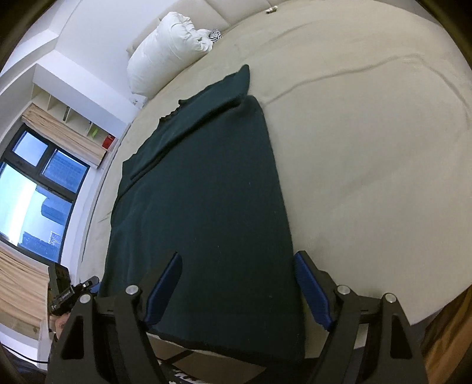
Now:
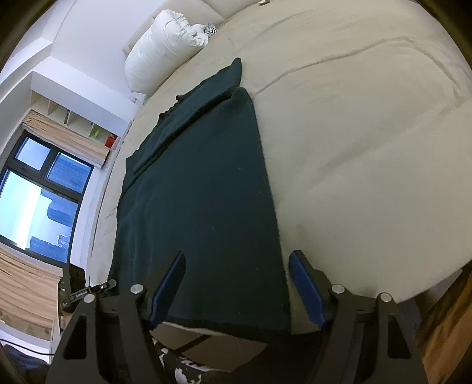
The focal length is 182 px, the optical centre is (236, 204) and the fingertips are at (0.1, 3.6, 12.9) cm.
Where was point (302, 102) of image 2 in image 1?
[317, 116]
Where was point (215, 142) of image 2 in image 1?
[221, 152]
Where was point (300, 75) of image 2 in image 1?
[313, 87]
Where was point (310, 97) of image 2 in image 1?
[325, 111]
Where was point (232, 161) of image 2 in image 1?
[240, 175]
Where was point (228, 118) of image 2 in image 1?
[236, 127]
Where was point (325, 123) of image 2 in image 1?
[341, 141]
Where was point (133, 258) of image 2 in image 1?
[128, 267]
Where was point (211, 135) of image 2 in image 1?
[217, 144]
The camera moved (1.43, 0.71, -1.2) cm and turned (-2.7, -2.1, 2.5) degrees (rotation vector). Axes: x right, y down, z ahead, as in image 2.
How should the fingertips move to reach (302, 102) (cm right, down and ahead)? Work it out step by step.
Match in image 1: (317, 116)
Lens distortion: noticeable, but triangulation still works here
With the camera's turn undone = (317, 116) rotated by (2.7, 2.1, -2.5) degrees = (323, 100)
Disparity in x = 323 - 302 = 21 px
Pixels from centre = 323 - 236 = 87 px
Depth = (focal length * move right - pixels from centre * move ahead) / disparity = (182 * 1.43 - 87 * (-1.2)) / 21 = (260.26 - (-104.4)) / 21 = 364.66 / 21 = 17.4 cm
Right of the camera ≈ 7.5 cm
Down from the camera ≈ -11.7 cm
From the fingertips = (right, down, depth) - fingertips = (7.5, -11.7, 17.4) - (0.1, 3.6, 12.9) = (7.4, -15.3, 4.5) cm
Is that point where the fingertips would close? no
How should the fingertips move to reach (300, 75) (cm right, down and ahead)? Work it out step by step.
Match in image 1: (313, 87)
Lens distortion: too large to triangulate
Depth ≈ 18.4 cm
Right of the camera ≈ 8.4 cm
Down from the camera ≈ -16.9 cm
From the fingertips = (right, down, depth) - fingertips = (8.4, -16.9, 18.4) - (0.1, 3.6, 12.9) = (8.3, -20.5, 5.5) cm
Is that point where the fingertips would close? no
